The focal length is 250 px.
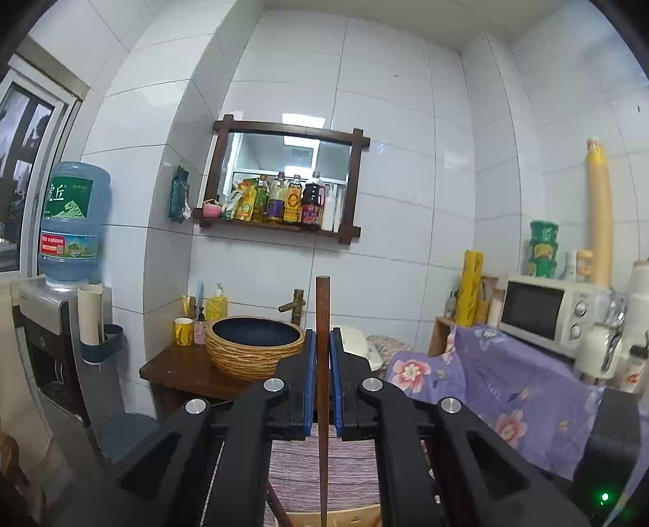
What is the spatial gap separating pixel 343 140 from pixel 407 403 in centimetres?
124.7

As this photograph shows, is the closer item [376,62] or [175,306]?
[175,306]

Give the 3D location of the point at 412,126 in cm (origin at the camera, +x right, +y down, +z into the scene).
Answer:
(49.1, -77.5, 121.3)

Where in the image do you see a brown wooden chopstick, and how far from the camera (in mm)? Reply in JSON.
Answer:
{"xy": [323, 317], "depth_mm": 113}

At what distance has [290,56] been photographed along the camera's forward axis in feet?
3.664

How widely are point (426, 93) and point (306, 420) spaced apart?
1724mm

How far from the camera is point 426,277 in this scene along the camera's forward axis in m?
1.250

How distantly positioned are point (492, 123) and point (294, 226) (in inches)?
50.74

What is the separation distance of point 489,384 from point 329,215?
3.210ft

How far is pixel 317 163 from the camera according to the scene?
1171 mm

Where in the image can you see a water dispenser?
(71, 226)

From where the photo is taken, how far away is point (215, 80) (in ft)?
2.940

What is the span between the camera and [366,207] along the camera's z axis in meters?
1.198

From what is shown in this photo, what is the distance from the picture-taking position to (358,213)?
3.918 feet

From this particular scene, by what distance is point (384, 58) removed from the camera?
3.871ft

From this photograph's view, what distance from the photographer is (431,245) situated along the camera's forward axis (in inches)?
49.10

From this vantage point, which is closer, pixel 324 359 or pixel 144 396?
pixel 324 359

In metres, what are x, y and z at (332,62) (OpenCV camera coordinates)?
(0.049, -1.191, 1.146)
